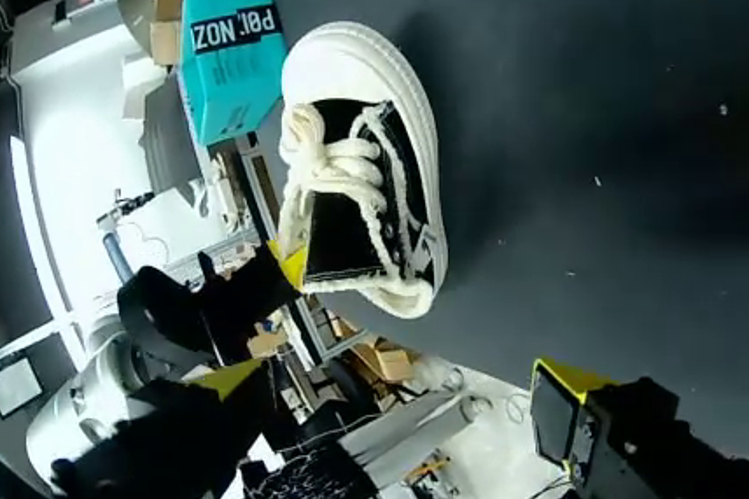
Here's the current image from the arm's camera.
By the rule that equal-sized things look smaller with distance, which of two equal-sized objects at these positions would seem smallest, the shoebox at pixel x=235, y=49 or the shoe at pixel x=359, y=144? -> the shoebox
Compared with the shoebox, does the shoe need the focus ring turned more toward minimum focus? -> yes
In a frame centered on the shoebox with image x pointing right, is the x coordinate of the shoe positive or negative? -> positive
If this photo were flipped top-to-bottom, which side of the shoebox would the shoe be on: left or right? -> right
